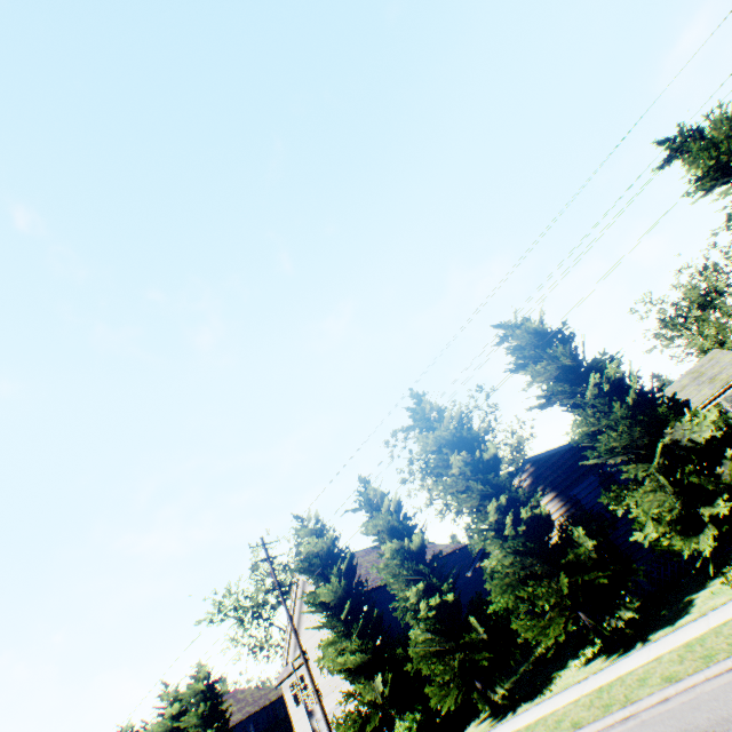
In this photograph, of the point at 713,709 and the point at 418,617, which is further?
the point at 418,617

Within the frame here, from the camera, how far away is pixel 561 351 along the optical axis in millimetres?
13602

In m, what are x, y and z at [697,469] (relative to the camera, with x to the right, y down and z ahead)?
(9.90, 3.10, 10.95)

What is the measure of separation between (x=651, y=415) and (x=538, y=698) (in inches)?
417

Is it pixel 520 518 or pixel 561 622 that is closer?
pixel 561 622

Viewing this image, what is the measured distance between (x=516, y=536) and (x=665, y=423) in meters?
6.35

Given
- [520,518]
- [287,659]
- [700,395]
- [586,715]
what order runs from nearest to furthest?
1. [586,715]
2. [520,518]
3. [700,395]
4. [287,659]

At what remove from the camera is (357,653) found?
17.4 metres

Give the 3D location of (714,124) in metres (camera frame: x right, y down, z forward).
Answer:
(10.76, -7.48, 11.31)

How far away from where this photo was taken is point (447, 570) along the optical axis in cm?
3189

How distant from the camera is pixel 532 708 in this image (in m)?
12.0

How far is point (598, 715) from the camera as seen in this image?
28.6ft

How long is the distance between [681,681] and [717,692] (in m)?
1.00

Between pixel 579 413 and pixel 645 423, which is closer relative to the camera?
pixel 645 423

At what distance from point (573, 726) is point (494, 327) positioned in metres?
12.9

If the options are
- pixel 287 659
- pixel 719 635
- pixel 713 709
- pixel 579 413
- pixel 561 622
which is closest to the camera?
pixel 713 709

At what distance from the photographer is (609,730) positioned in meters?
8.13

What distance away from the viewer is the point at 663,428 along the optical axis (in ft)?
38.7

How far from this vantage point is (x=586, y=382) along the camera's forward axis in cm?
1369

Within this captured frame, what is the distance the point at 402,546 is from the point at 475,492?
5.73m

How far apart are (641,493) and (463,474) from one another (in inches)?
245

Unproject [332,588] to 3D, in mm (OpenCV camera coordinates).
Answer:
(-1767, 11653, 19172)

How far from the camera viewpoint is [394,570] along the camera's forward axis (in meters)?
17.2
